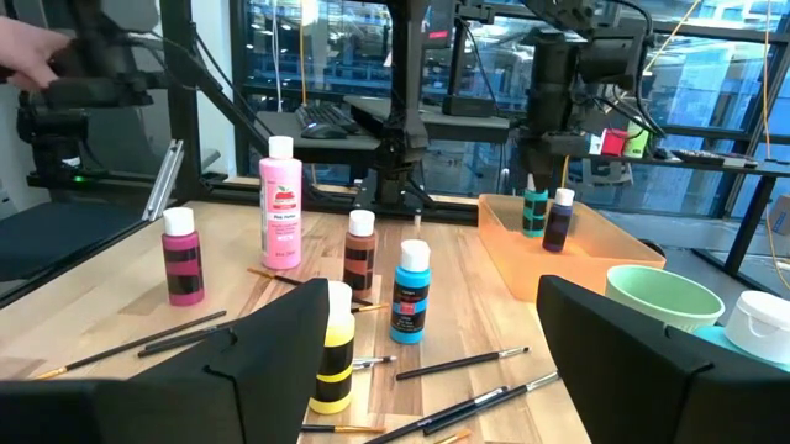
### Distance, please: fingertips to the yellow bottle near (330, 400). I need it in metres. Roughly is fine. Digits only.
0.23

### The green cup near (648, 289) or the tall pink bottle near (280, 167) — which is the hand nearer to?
green cup

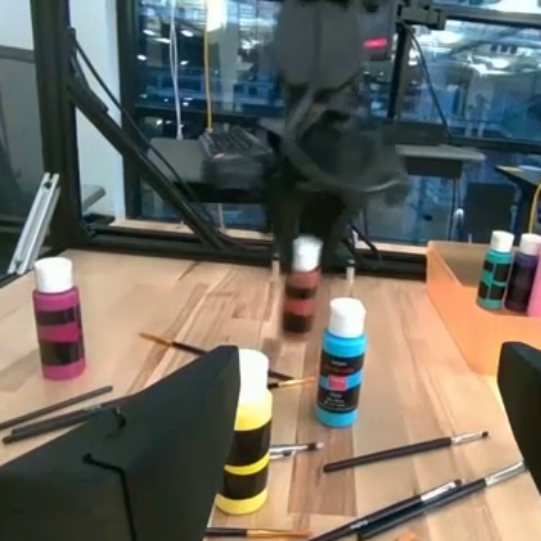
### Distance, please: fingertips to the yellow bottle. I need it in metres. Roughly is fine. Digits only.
0.23

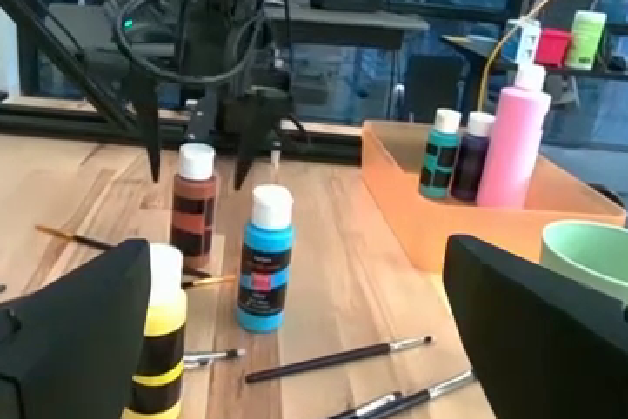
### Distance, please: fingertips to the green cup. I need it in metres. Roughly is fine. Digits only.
0.32

